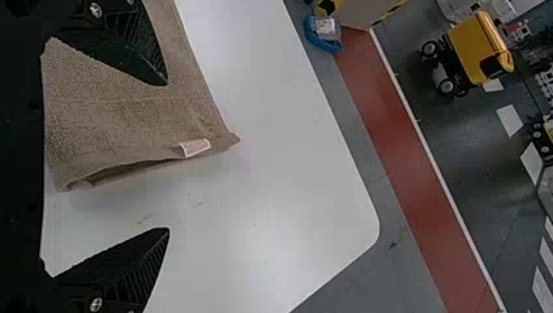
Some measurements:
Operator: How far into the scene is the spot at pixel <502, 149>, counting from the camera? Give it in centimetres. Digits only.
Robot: 452.6
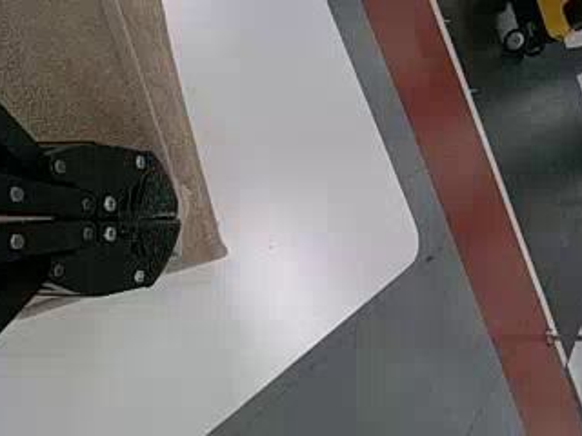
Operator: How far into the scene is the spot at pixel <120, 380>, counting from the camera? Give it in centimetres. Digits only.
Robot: 25.4
